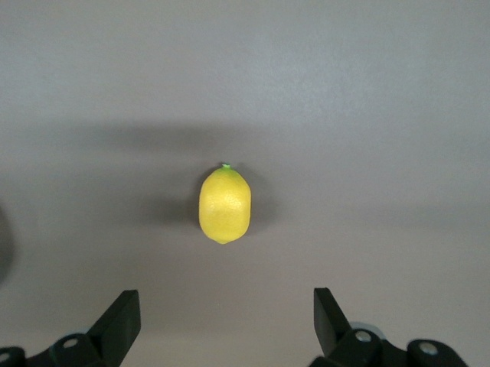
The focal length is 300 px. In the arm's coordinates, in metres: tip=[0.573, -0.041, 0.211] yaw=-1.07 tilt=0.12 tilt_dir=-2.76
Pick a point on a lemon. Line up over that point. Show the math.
Lemon: pixel (225, 206)
Spot straight below the gripper: (237, 204)
Offset right in the picture ≈ -0.013 m
Offset up in the picture ≈ -0.001 m
Picture right, in the arm's axes = (cos(yaw), sin(yaw)) = (cos(-1.07), sin(-1.07)) = (0.480, -0.877)
Picture up, in the arm's axes = (-sin(yaw), cos(yaw)) = (0.877, 0.480)
Move = offset right × picture right + offset up × picture up = -0.013 × (0.480, -0.877) + (-0.001) × (0.877, 0.480) = (-0.007, 0.011) m
Target = tip + move = (0.573, -0.041) + (-0.007, 0.011) = (0.566, -0.030) m
Distance to move = √((-0.007)² + 0.011²) = 0.013 m
Already lined up (within 0.02 m)? 0.013 < 0.02, so yes
